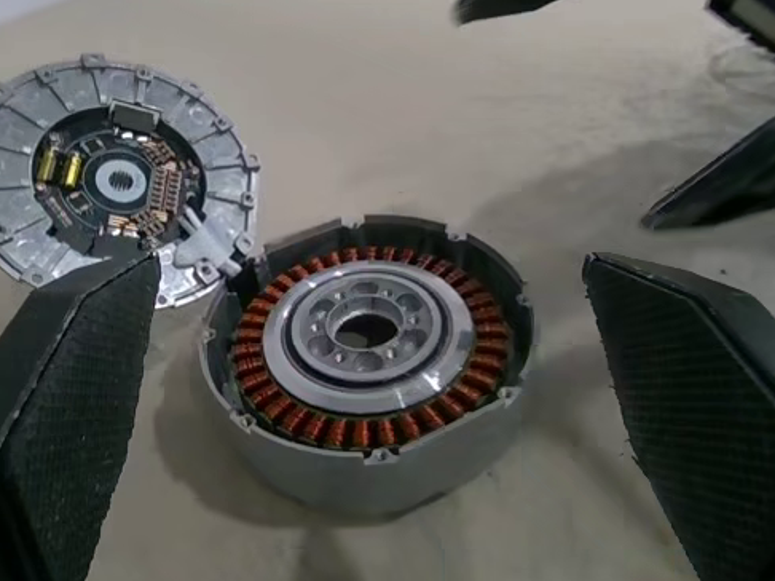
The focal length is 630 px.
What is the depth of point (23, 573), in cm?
6.2
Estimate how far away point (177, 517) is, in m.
0.160
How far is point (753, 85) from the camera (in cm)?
30.6
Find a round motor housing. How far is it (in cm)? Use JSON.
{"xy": [365, 348], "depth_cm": 18.4}
